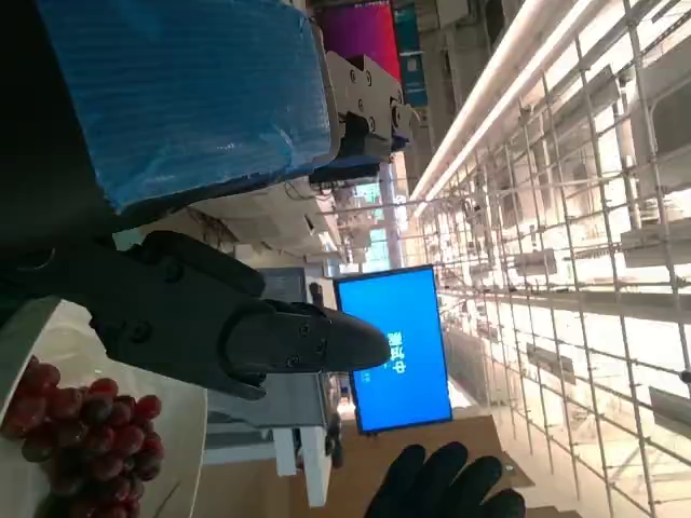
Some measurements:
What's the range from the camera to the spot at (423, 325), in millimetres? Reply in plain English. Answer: The z-distance from the camera to the spot at (423, 325) is 1421 millimeters.
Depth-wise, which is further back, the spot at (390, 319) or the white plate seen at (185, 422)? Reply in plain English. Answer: Of the spot at (390, 319) and the white plate seen at (185, 422), the one farther from the camera is the spot at (390, 319).
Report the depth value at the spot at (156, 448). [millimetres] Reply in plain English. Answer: The depth of the spot at (156, 448) is 294 millimeters.
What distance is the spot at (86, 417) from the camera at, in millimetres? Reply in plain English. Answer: In camera coordinates, the spot at (86, 417) has a depth of 254 millimeters.
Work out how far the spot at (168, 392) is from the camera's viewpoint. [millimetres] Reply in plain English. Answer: The depth of the spot at (168, 392) is 415 millimeters.
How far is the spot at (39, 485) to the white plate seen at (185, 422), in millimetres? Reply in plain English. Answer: From the spot at (39, 485) to the white plate seen at (185, 422) it is 160 millimeters.
